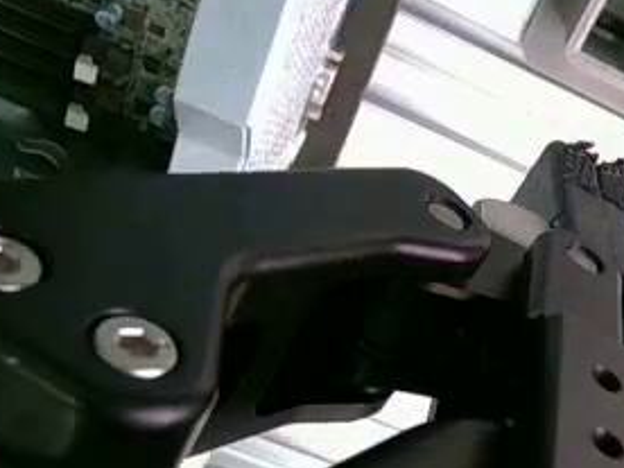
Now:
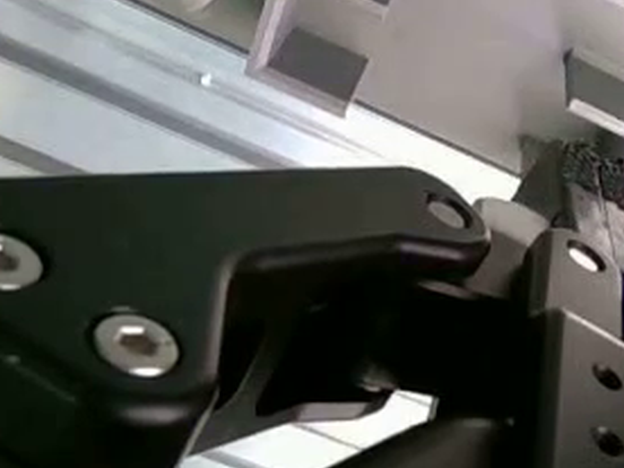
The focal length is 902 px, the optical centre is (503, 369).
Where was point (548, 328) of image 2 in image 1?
on the gripper
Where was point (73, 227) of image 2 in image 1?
on the gripper
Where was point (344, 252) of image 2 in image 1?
on the gripper
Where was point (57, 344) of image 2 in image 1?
on the gripper
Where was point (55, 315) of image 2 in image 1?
on the gripper
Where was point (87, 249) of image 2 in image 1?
on the gripper
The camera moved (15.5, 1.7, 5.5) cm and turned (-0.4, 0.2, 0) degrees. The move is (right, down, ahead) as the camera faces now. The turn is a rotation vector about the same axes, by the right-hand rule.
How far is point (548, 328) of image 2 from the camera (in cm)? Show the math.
Match in image 1: it moves with the camera, so can't triangulate
Estimated depth: about 10.4 cm
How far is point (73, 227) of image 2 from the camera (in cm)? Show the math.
Match in image 1: it moves with the camera, so can't triangulate
Estimated depth: about 8.2 cm
